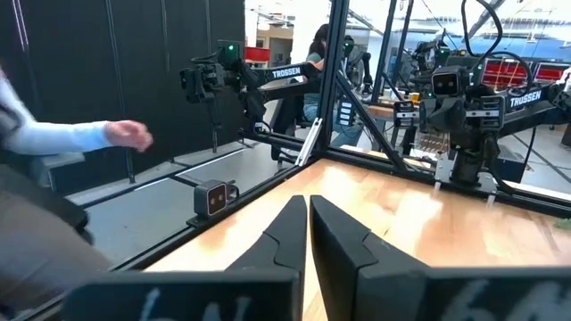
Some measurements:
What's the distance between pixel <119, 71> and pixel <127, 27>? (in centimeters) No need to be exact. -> approx. 39 cm
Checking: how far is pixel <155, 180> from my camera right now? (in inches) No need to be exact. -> approx. 115 in
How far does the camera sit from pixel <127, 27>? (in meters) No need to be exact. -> approx. 2.51 m
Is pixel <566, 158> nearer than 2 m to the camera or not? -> nope
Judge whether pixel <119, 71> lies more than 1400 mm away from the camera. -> yep
